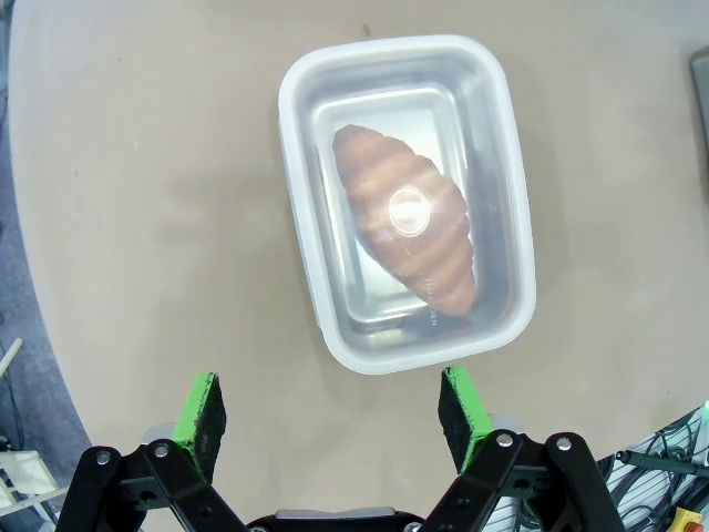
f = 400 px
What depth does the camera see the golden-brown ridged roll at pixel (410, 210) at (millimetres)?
Roughly 249mm

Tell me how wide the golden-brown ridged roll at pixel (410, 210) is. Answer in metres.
Roughly 0.071m

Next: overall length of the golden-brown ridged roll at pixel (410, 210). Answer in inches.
Roughly 5.6in

